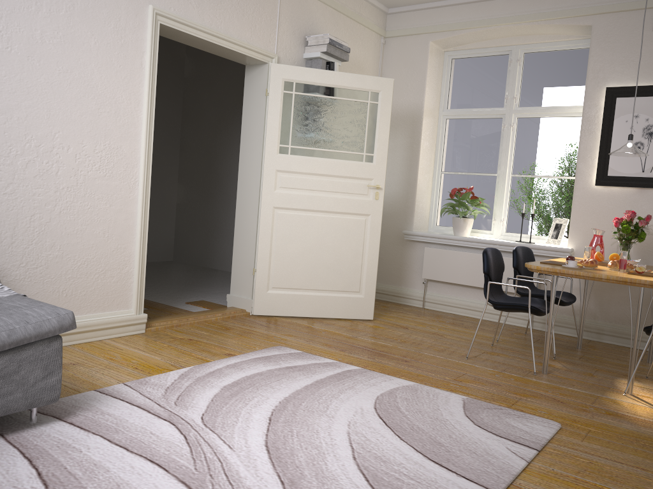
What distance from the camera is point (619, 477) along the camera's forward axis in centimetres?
237

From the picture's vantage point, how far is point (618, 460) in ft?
8.33

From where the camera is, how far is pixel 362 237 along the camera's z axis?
505 centimetres

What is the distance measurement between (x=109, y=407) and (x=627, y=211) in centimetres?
392

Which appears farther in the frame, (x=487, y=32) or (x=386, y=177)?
(x=386, y=177)

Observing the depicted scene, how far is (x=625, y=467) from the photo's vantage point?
2.47m

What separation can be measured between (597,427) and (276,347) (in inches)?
81.3

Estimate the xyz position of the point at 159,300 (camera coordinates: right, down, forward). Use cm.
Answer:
(-180, 52, 535)

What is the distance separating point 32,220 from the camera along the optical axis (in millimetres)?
3345

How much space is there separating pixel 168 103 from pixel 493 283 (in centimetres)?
584

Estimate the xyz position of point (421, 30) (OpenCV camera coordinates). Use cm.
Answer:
(76, -228, 598)

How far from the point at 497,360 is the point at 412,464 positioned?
200 centimetres

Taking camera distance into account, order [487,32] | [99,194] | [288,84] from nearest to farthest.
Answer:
[99,194]
[288,84]
[487,32]

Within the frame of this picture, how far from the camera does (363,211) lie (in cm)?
502

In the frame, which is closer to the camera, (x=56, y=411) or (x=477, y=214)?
(x=56, y=411)

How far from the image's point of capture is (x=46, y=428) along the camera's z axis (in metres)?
2.36

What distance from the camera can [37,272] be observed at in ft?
11.2

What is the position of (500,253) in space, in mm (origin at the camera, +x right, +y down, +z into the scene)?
(1161, 61, 4339)

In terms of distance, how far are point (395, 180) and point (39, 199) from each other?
373 centimetres

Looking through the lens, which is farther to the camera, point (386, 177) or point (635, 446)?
point (386, 177)

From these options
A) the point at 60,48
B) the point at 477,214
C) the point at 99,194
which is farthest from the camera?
the point at 477,214

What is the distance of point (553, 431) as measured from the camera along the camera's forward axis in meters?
2.79

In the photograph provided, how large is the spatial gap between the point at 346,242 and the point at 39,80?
2.65 metres
